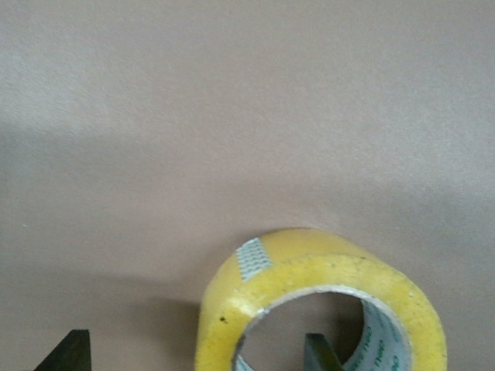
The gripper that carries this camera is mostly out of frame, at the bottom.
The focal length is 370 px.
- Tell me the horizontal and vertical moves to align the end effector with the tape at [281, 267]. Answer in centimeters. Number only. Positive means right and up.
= +3.4, +4.4
